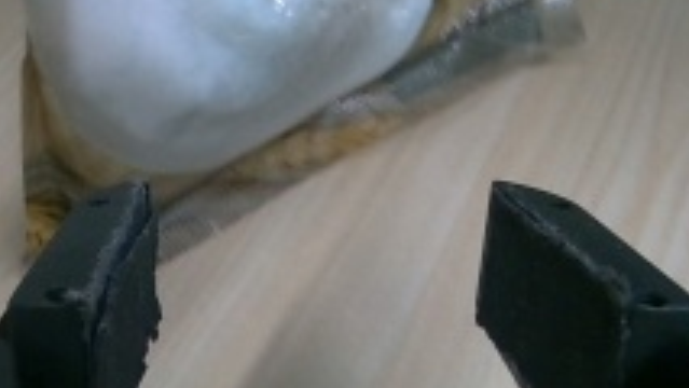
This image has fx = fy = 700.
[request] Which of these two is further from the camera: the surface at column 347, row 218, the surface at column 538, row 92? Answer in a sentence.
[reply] For the surface at column 347, row 218 versus the surface at column 538, row 92, the deeper object is the surface at column 538, row 92.
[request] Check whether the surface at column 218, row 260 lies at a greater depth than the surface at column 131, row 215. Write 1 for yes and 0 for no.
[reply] 1
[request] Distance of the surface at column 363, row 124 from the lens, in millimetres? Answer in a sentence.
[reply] The depth of the surface at column 363, row 124 is 169 millimeters.
